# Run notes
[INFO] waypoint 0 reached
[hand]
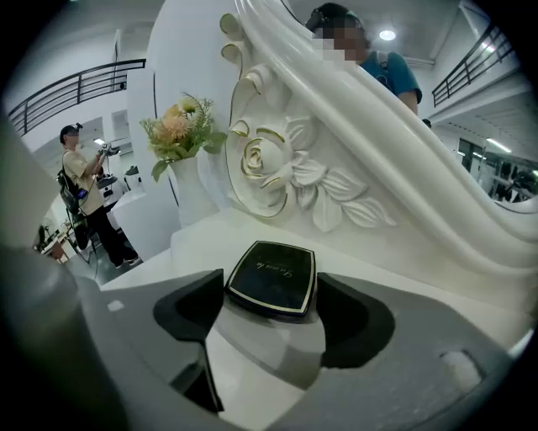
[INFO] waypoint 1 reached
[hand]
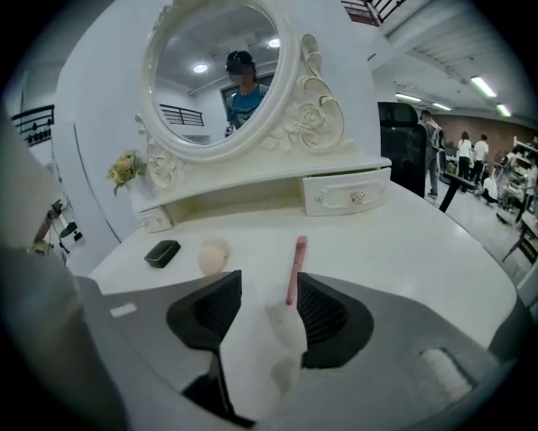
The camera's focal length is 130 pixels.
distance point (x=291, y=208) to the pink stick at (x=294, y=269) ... 16 cm.
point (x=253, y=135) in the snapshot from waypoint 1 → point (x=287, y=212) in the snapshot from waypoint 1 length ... 21 cm.
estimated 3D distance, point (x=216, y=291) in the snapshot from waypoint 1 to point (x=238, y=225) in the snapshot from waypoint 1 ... 21 cm.
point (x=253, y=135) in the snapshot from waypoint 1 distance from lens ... 29 cm.
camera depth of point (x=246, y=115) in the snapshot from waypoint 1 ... 29 cm.
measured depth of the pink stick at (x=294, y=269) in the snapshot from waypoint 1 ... 15 cm.
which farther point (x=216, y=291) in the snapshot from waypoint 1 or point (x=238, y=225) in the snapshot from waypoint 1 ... Point (x=238, y=225) in the snapshot from waypoint 1.
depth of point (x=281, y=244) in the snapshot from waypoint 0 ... 13 cm.
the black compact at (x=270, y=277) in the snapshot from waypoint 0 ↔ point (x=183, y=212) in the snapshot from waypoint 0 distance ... 25 cm.
